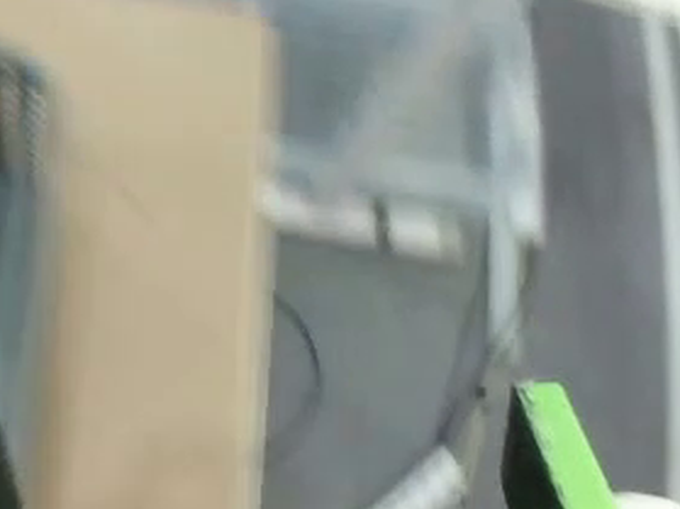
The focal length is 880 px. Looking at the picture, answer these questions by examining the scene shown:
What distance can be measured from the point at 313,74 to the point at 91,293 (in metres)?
1.13

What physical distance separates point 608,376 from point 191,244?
3.974ft

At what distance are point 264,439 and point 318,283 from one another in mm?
270

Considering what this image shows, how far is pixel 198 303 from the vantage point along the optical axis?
1.600 ft

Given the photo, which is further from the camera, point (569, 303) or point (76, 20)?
point (569, 303)

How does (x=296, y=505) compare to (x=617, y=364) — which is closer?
(x=296, y=505)

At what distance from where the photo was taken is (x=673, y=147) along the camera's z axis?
1.71 meters

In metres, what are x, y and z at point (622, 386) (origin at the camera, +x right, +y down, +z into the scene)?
(0.514, 0.243, 1.544)

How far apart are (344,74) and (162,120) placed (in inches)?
42.86

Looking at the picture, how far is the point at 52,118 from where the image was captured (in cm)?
36.6

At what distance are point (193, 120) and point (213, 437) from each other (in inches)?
7.34

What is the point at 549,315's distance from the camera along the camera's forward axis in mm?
1547

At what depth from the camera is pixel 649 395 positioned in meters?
1.55

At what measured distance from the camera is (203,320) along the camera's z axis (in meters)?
0.49

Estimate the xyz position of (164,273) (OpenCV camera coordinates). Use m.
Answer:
(-0.098, 0.011, 0.487)

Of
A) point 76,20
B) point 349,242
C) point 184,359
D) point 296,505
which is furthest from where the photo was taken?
point 349,242

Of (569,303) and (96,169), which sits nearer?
(96,169)

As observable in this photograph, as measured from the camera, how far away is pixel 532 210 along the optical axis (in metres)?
1.55

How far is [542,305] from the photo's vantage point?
1.55 m

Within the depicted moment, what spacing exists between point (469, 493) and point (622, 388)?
0.36 meters

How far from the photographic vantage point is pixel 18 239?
0.47 m

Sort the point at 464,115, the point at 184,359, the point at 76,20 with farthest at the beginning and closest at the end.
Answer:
the point at 464,115 > the point at 76,20 > the point at 184,359

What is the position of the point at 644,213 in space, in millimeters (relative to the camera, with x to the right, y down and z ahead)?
(599, -76, 1667)
